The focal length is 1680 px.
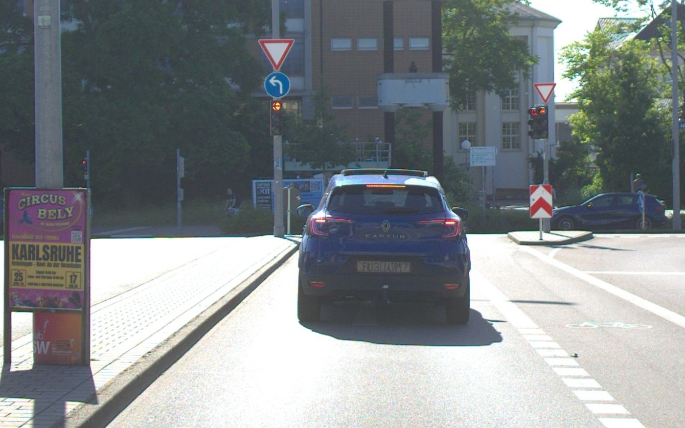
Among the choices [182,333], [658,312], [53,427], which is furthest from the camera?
[658,312]

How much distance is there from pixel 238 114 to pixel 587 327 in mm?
61361

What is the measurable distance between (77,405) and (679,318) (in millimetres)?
10098

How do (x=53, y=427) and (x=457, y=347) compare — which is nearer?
(x=53, y=427)

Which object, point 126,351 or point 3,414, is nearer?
point 3,414

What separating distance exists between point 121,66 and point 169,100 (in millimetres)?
3150

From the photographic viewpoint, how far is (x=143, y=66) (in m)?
76.2

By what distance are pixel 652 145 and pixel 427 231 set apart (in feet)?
157

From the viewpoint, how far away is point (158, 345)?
45.2 feet

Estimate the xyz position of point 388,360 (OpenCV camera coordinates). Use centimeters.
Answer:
(39, 122, 1408)

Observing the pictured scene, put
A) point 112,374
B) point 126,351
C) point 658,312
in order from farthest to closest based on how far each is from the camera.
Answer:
1. point 658,312
2. point 126,351
3. point 112,374

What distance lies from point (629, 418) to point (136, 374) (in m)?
3.43

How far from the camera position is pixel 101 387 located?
11.1 m

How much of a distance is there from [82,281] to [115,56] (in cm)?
6526

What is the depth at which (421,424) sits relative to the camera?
10.5 m

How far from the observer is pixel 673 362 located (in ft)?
46.9

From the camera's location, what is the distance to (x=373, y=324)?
17.4 m

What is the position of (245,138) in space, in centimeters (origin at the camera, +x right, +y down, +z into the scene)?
(-457, -357, 7925)

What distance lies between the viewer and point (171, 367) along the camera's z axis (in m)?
12.5

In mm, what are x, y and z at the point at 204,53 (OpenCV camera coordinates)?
(-6533, -7529, 79229)

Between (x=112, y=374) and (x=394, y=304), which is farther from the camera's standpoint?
(x=394, y=304)

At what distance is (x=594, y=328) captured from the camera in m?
17.5

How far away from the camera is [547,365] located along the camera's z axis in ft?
45.3
